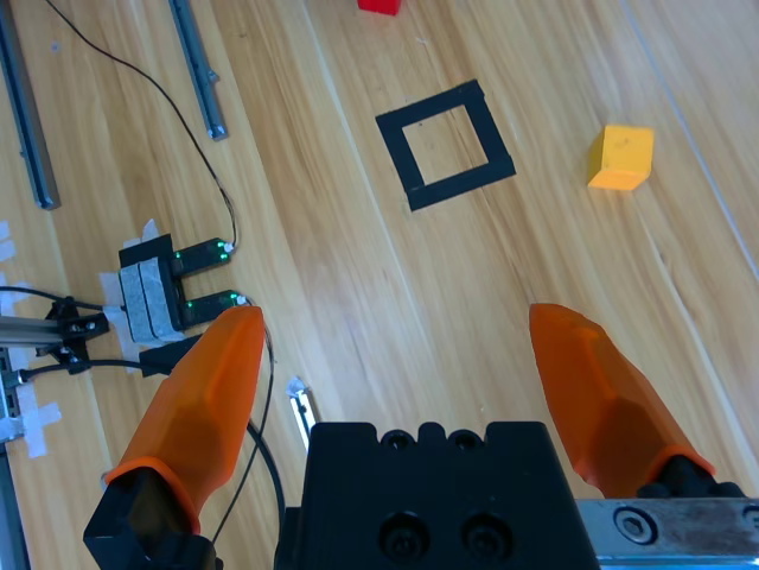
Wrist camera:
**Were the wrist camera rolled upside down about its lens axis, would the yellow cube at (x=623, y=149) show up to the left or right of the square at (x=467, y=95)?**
left

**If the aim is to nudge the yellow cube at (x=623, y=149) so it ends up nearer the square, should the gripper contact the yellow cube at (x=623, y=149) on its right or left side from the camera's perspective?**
right

